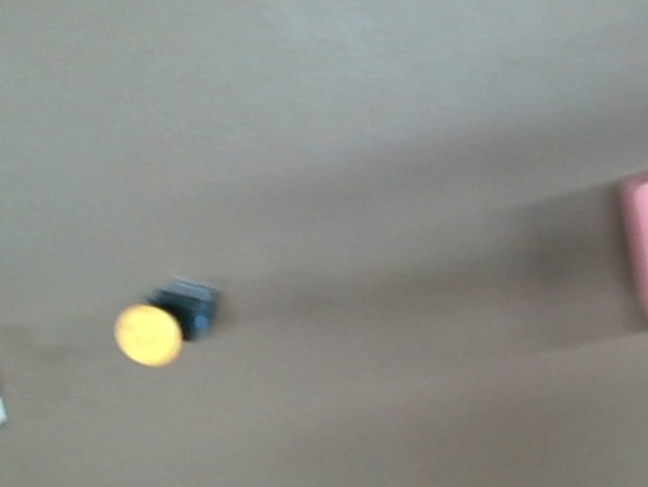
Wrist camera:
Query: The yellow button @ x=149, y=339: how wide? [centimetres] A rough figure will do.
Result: Roughly 4 cm.
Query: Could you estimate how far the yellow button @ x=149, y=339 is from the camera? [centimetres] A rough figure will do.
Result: Estimated at 45 cm.
